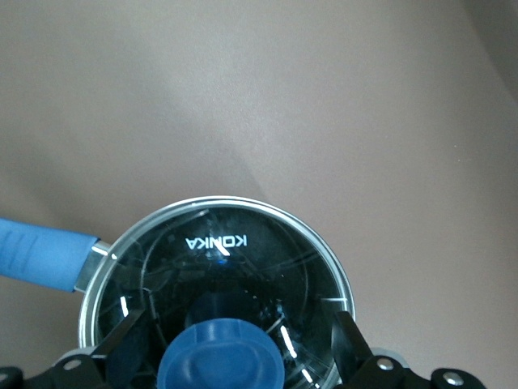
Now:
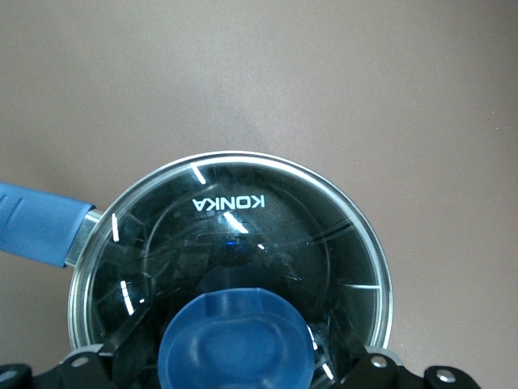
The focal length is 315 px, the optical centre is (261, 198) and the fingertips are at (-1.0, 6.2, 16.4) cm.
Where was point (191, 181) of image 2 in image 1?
[184, 222]
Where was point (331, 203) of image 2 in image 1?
[304, 239]
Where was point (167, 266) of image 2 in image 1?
[165, 283]
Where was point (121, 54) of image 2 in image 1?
[120, 92]
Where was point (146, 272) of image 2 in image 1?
[146, 288]
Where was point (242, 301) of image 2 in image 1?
[226, 329]
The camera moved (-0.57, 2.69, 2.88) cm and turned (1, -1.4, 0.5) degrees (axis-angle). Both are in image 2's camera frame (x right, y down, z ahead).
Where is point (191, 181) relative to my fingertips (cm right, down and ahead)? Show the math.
In image 1: (184, 222)
Lens distortion: small
Corrected for the turn = (184, 222) rotated by (-1, 1.4, -0.5) degrees = (192, 228)
Disparity in y = 228 - 181 = 47 px
Pixels from centre = 228 - 198 = 30 px
Depth = (focal length × move down - pixels from centre × move ahead) / disparity = (315 × 2.69 - 30 × 2.88) / 47 = (847.35 - 86.4) / 47 = 760.95 / 47 = 16.2 cm
Right of the camera = (x - centre x) × depth / focal length = (191 - 261) × 16.2 / 315 = -3.6 cm
Down from the camera = (y - centre y) × depth / focal length = (181 - 198) × 16.2 / 315 = -0.9 cm
From the fingertips = (right, down, depth) - fingertips = (-3.6, -0.9, 16.2) - (-1.0, 6.2, 16.4) = (-2.6, -7.1, -0.2) cm
Would closing now pinch that exact spot? no
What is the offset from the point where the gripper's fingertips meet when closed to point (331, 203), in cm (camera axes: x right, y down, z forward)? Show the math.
In image 1: (304, 239)
Lens distortion: small
Corrected for the turn = (304, 239) rotated by (-1, 1.4, -0.5) degrees = (312, 244)
Disparity in y = 244 - 203 = 41 px
Pixels from centre = 244 - 198 = 46 px
Depth = (focal length × move down - pixels from centre × move ahead) / disparity = (315 × 2.69 - 46 × 2.88) / 41 = (847.35 - 132.48) / 41 = 714.87 / 41 = 17.4 cm
Right of the camera = (x - centre x) × depth / focal length = (331 - 261) × 17.4 / 315 = 3.9 cm
Down from the camera = (y - centre y) × depth / focal length = (203 - 198) × 17.4 / 315 = 0.3 cm
From the fingertips = (right, down, depth) - fingertips = (3.9, 0.3, 17.4) - (-1.0, 6.2, 16.4) = (4.9, -5.9, 1.0) cm
Would closing now pinch that exact spot? no
